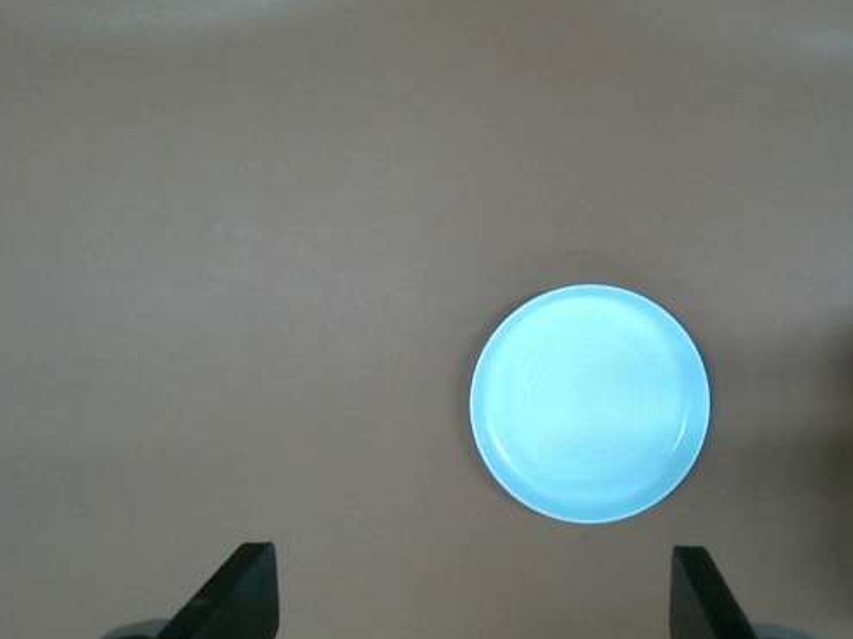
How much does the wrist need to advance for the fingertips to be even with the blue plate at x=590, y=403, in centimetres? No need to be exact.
37 centimetres
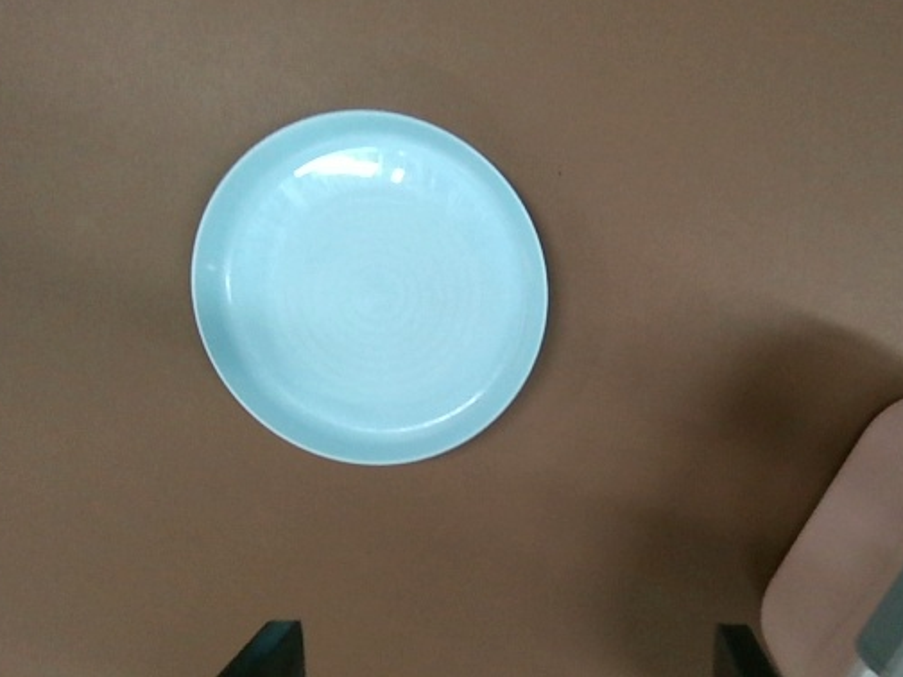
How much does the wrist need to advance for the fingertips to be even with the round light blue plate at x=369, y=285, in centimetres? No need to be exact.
22 centimetres
